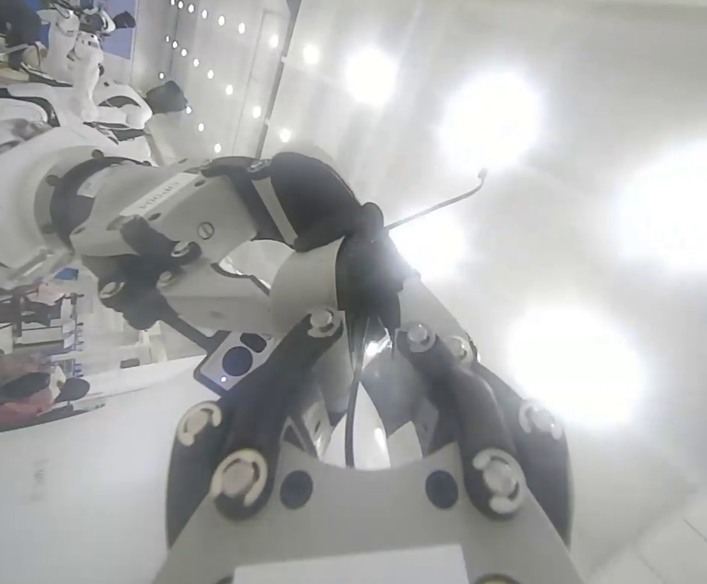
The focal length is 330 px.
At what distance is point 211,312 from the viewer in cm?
14.8

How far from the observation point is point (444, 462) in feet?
0.23

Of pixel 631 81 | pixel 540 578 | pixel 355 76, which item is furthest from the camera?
pixel 355 76

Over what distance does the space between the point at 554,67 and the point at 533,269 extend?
228.2cm

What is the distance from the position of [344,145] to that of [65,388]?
419.6 centimetres

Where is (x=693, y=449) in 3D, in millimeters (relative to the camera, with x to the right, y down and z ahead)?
(3430, 1551, 3374)

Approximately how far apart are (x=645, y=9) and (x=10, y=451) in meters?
4.99

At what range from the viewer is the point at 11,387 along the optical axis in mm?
2723

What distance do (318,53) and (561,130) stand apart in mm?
3892

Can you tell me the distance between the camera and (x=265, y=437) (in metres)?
0.07

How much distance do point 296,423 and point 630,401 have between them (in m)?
4.77

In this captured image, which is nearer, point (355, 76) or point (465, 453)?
point (465, 453)

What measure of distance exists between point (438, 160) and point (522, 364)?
279.4 centimetres

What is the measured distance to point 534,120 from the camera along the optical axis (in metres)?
3.50

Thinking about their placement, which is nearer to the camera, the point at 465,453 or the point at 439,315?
the point at 465,453

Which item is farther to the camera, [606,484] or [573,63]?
[606,484]

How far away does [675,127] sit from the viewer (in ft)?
9.28

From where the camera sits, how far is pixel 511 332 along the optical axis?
414.9 centimetres

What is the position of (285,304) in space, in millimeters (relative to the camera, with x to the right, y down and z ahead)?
(-22, 3, 113)

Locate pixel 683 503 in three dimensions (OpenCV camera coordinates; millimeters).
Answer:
(3402, 2135, 3524)

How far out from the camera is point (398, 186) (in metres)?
4.56

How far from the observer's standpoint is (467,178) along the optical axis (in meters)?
4.04

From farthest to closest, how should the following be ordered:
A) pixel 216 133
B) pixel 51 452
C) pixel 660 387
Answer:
pixel 216 133
pixel 660 387
pixel 51 452
